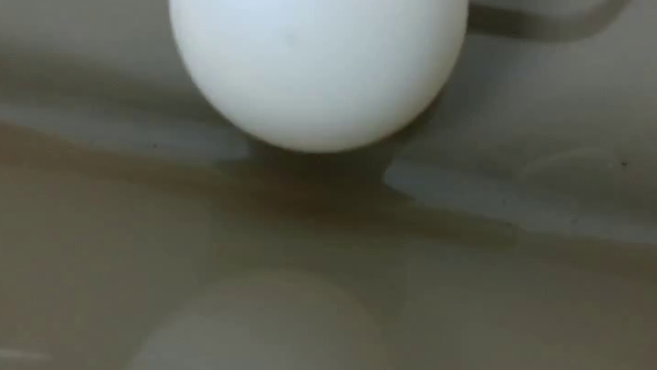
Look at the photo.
Relative to the camera, the spot at column 567, row 151 sits at a depth of 135mm.
As the crow flies, the spot at column 554, row 110 to the spot at column 549, row 94 is 3mm.
From the lens, the spot at column 57, row 68 is about 141mm away.
From the viewpoint of this photo, the spot at column 597, row 155 is 135mm away.
The estimated depth of the spot at column 605, row 189 from the camera is 134mm.
The photo places the spot at column 554, row 110 at a depth of 136mm.
A straight line from the spot at column 57, row 68 to the spot at column 597, row 155 would be 90mm long.
The camera's distance to the spot at column 549, row 94 comes out to 136mm.
